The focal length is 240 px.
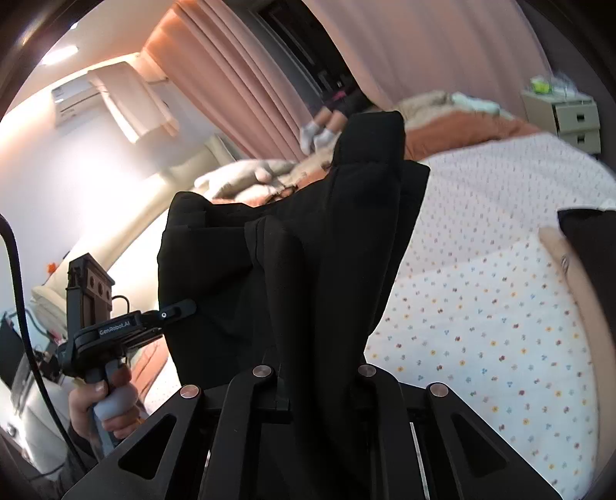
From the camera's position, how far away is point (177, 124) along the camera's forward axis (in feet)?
4.46

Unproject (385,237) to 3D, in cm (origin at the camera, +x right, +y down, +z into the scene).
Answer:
(2.4, -0.9, 7.3)

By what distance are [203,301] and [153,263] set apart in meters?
1.21

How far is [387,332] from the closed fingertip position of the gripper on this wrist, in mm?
217

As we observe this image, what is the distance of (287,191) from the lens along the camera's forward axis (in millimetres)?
986

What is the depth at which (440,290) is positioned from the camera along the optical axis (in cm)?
30.4

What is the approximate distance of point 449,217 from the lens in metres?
0.41

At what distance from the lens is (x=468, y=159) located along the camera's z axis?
497 mm

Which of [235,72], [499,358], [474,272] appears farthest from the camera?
[235,72]

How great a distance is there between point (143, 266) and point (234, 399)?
4.496 ft

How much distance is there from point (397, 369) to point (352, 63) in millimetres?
1457

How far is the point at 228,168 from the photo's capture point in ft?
4.03

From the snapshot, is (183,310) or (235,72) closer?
(183,310)

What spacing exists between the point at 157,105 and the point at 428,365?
201.1cm

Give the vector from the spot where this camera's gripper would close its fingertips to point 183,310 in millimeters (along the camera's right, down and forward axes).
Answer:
(-135, 12, 90)

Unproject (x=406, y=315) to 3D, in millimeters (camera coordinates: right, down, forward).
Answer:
(134, 72, 311)

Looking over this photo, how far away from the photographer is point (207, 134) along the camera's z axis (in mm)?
1661

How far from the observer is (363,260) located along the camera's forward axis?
0.242ft

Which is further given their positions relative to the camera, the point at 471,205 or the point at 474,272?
the point at 471,205

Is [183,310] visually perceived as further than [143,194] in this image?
No

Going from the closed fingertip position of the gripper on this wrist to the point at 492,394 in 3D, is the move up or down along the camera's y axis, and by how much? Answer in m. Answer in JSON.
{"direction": "down", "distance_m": 0.096}

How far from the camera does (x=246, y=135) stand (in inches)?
62.28

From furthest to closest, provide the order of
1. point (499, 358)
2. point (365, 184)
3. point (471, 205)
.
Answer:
1. point (471, 205)
2. point (499, 358)
3. point (365, 184)

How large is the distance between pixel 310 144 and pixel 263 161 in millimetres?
387

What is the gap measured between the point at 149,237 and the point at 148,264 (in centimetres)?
16.1

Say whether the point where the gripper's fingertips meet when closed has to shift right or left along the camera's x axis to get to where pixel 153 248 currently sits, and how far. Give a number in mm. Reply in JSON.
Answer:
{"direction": "left", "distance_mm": 916}

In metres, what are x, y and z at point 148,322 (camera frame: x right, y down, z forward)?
(-0.169, 0.060, 0.200)
